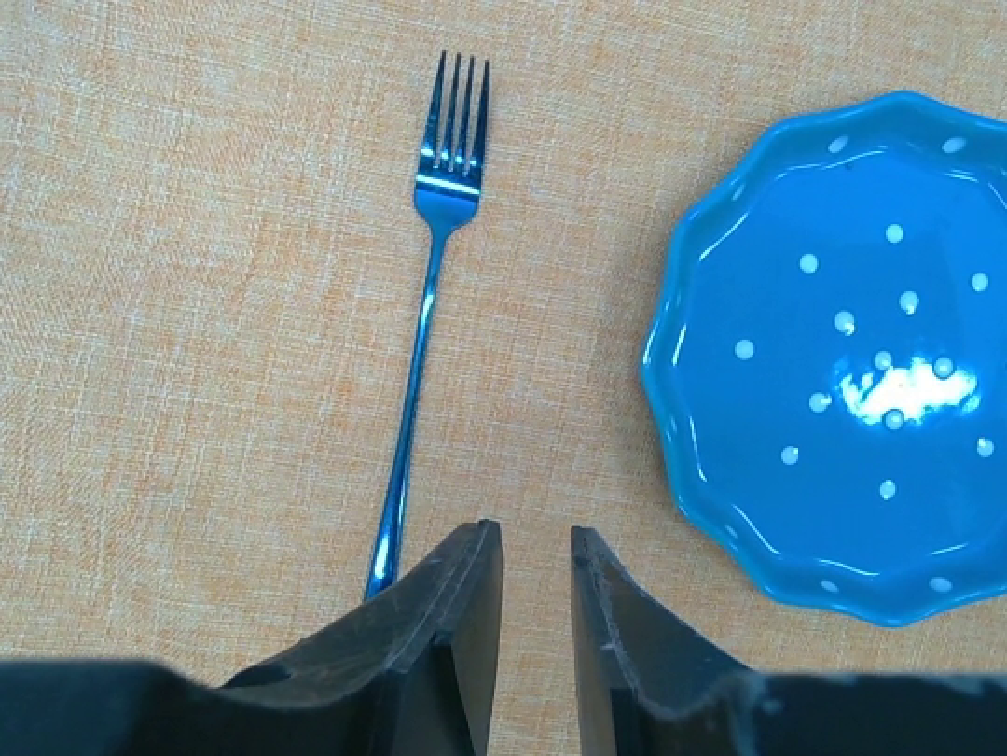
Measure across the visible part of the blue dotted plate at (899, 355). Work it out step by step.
Actual size ≈ 19.2 cm
Opposite edges: (831, 609), (951, 108)
Size in pixels = √((951 - 831)² + (609 - 108)²) = 515 px
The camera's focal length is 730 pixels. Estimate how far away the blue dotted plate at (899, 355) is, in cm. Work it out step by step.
Depth = focal length · actual size / size in pixels = 730 · 19.2 / 515 = 27.2 cm
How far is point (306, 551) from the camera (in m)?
0.27
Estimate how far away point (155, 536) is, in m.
0.26
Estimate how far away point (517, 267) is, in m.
0.27
